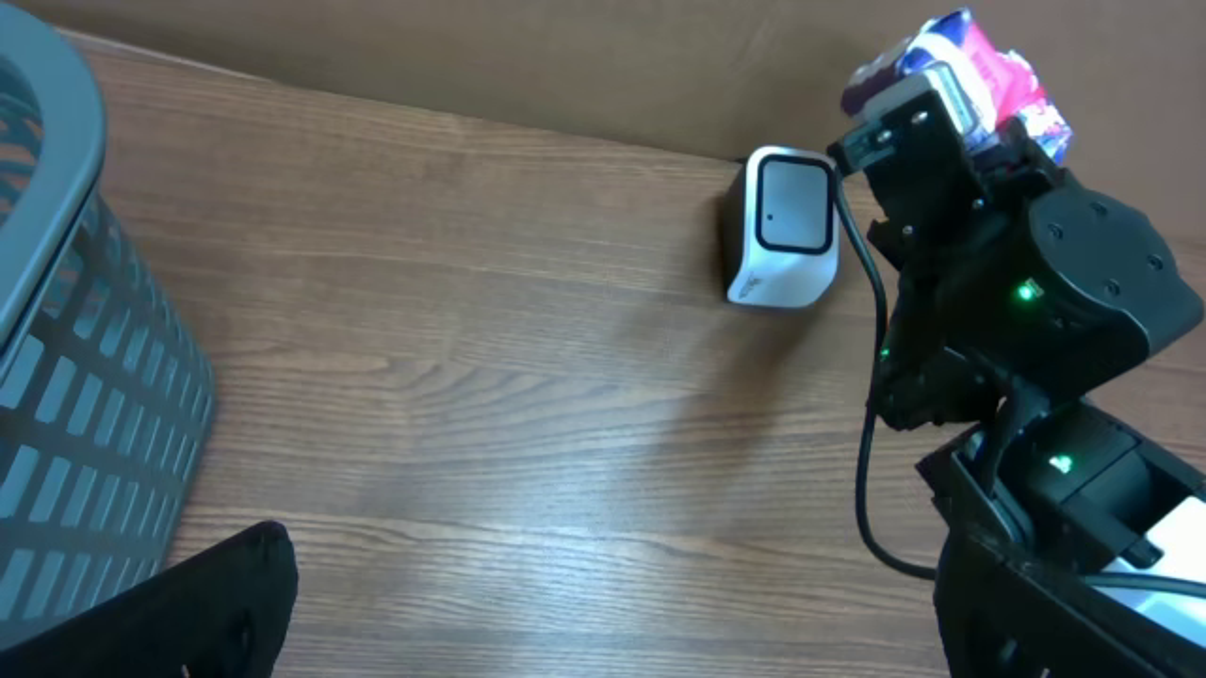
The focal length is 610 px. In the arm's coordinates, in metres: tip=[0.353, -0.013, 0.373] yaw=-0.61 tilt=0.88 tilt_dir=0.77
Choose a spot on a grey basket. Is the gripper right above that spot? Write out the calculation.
Grey basket: at (106, 373)
Spot straight below the gripper: (485, 590)
Error right in the picture ~ -0.192 m
Error up in the picture ~ 0.089 m
Picture right, in the arm's axes = (cos(yaw), sin(yaw)) = (cos(-0.61), sin(-0.61)) = (0.820, -0.573)
Picture up, in the arm's axes = (-sin(yaw), cos(yaw)) = (0.573, 0.820)
Move = error right * picture right + error up * picture up = -0.192 * (0.820, -0.573) + 0.089 * (0.573, 0.820) = (-0.106, 0.183) m
Target = tip + move = (0.353, -0.013) + (-0.106, 0.183) = (0.247, 0.170) m
Length of the move = sqrt((-0.106)**2 + 0.183**2) = 0.211 m
Lined up (within 0.02 m)? 0.211 >= 0.02, so no
